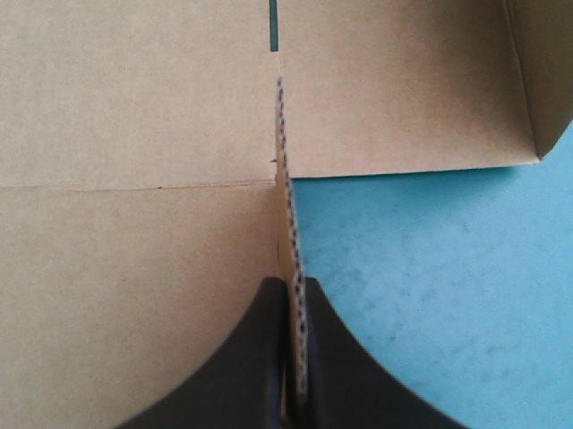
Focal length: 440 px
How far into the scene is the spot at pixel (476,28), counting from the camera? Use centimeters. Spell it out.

twenty centimetres

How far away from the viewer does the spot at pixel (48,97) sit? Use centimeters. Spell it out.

twenty centimetres

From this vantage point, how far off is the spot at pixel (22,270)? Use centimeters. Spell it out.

seventeen centimetres

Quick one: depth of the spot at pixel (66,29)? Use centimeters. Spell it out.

twenty centimetres

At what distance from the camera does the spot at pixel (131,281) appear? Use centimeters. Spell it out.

seventeen centimetres

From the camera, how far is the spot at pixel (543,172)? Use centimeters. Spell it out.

eighteen centimetres

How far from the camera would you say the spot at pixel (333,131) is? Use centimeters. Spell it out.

nineteen centimetres

